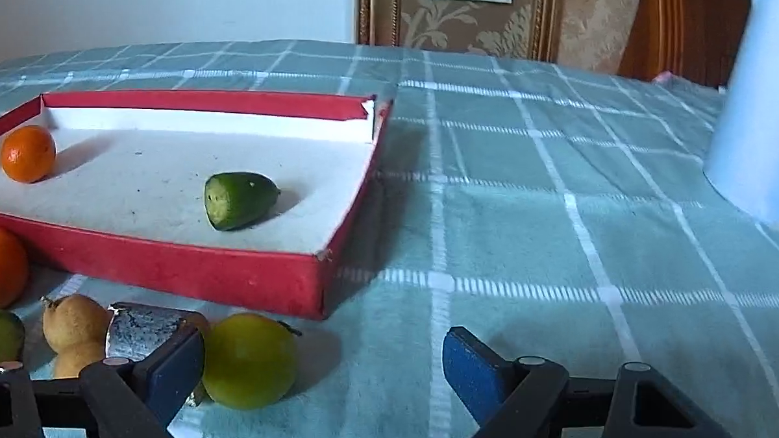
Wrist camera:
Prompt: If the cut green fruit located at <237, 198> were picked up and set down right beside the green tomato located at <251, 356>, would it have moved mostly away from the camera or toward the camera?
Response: Toward the camera

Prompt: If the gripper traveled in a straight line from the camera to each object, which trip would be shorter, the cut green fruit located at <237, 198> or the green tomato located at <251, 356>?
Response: The green tomato

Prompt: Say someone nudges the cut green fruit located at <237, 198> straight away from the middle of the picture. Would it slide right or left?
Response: Left

